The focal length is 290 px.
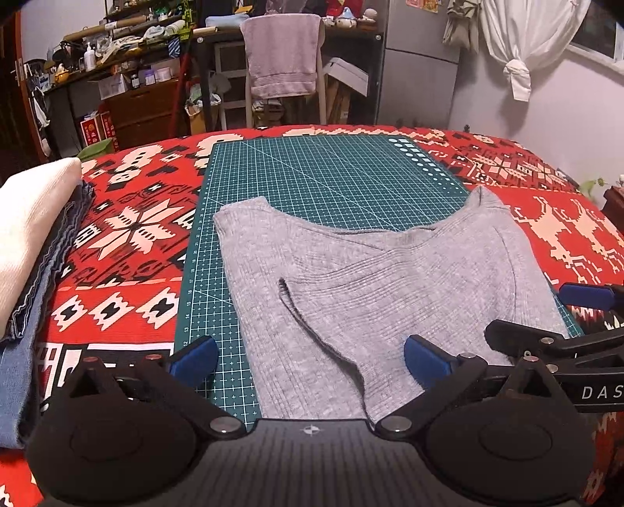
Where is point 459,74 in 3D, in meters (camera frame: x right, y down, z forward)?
(0.972, -1.284, 1.374)

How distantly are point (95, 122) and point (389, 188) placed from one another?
206.2cm

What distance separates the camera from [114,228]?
0.239 meters

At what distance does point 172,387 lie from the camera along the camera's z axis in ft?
0.237

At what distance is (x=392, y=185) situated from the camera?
0.970 feet

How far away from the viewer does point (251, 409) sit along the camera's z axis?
0.133 meters

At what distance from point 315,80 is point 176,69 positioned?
90.3cm

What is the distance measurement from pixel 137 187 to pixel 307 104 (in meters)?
1.441

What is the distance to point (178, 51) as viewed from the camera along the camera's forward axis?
112.4cm

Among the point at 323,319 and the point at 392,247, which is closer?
the point at 323,319

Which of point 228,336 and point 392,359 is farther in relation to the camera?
point 228,336

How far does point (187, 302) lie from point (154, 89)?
1.716 m

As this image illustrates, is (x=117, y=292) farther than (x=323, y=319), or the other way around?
(x=117, y=292)

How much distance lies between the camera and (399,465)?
0.150ft

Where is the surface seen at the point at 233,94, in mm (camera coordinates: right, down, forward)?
(-503, -1144, 1576)

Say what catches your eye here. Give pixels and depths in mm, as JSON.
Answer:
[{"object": "green cutting mat", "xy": [324, 179], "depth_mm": 298}]

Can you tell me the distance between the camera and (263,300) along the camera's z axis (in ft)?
0.522

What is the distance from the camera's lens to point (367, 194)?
0.280 meters
